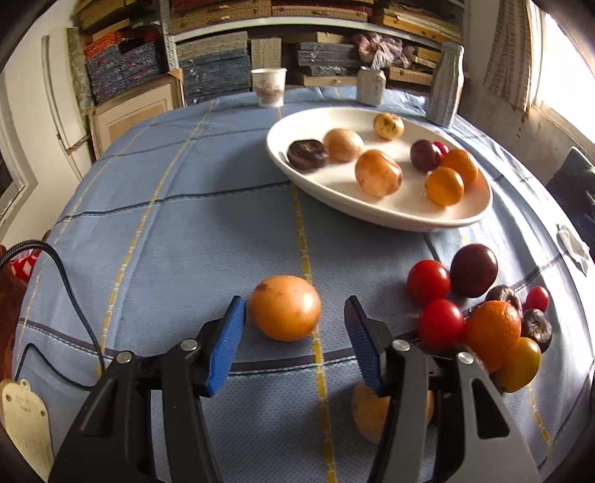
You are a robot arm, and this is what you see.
### Stretching a string straight from the camera to each, which of the paper cup or the orange-yellow fruit seen at [283, 305] needs more string?
A: the orange-yellow fruit
B: the paper cup
B

### If this photo were mirrored top-to-bottom, would the tan round fruit seen at [389, 126] appear on the left or right of the orange-yellow fruit seen at [283, 305]?
A: right
B: left
A

### If the paper cup slides right in the image, does the sideways gap between it and the tan round fruit seen at [389, 126] get smaller?
A: no
B: yes
B

### Would the orange-yellow fruit seen at [283, 305] need a longer hook than the tan round fruit seen at [389, 126] to pull it in to the camera?
A: no
B: yes
A

